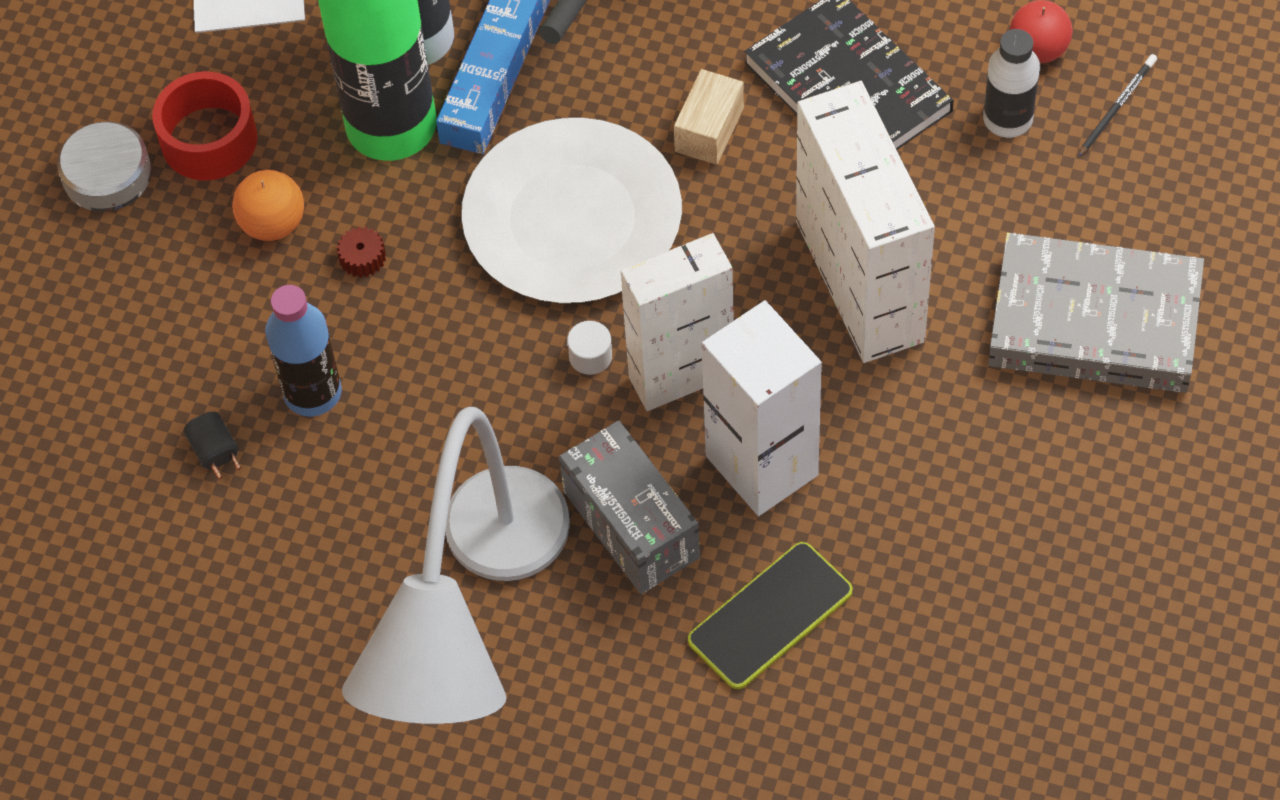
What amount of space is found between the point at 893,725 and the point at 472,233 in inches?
24.41

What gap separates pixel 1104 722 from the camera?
8.551ft

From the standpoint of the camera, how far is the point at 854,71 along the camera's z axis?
292.6cm

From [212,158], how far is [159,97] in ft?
0.270

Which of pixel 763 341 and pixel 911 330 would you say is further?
pixel 911 330

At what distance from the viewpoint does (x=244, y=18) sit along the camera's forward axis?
9.859ft

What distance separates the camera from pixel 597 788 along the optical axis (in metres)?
2.594

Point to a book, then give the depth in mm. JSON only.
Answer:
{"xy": [845, 57], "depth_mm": 2934}

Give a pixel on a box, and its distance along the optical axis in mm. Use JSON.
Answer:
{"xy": [761, 407], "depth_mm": 2549}

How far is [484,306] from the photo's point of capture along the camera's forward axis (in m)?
2.834

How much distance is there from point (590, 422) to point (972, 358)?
353mm

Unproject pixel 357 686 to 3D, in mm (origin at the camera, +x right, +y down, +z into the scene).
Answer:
(-213, 216, 2315)

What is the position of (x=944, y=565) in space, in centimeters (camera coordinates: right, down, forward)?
(26.7, 14.5, 268.5)

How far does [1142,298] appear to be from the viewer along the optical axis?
2.772m

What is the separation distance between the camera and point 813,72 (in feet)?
9.604

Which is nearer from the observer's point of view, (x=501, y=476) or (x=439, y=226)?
(x=501, y=476)

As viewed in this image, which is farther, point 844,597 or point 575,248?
point 575,248

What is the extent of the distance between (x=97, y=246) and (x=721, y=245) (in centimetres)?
58.7

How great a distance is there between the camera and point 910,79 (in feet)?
9.577
